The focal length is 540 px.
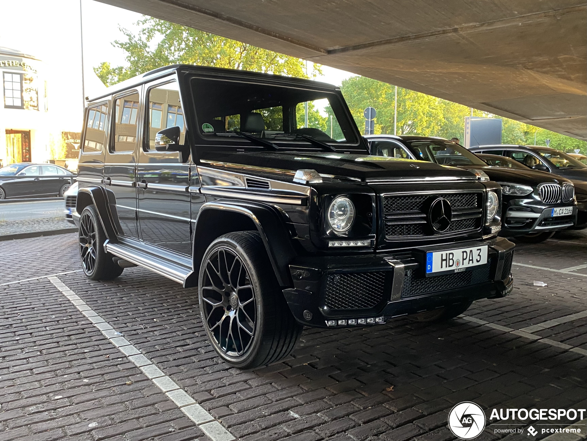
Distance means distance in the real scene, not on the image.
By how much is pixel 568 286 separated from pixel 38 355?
5506mm

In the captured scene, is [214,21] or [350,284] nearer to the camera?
[350,284]

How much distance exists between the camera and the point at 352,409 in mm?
3129

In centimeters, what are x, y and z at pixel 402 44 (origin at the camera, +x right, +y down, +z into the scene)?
(232, -372, 1138)

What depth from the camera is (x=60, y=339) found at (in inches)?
174

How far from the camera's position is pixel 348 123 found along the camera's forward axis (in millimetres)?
5324

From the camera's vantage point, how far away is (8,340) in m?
4.41

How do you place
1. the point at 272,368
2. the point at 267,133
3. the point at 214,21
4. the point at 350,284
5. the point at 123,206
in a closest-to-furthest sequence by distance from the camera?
1. the point at 350,284
2. the point at 272,368
3. the point at 267,133
4. the point at 123,206
5. the point at 214,21

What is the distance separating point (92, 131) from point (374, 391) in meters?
4.95

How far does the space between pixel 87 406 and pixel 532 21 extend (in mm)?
9756

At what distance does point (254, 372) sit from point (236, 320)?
15.1 inches

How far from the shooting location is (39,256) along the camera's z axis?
28.1 feet

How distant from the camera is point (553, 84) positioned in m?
14.8

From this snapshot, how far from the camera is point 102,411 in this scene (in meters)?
3.13

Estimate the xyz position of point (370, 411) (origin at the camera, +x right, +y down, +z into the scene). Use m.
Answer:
(0.45, 1.10, 3.11)

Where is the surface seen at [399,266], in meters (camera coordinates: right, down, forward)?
(0.63, 0.27, 3.20)

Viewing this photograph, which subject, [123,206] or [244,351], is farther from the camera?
[123,206]

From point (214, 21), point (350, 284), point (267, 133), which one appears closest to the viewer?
point (350, 284)

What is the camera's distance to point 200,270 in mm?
4008

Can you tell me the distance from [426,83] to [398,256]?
42.8ft

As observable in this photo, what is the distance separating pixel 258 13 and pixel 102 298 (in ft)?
20.4

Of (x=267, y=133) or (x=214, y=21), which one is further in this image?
(x=214, y=21)

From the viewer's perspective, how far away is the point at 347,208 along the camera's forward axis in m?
3.28
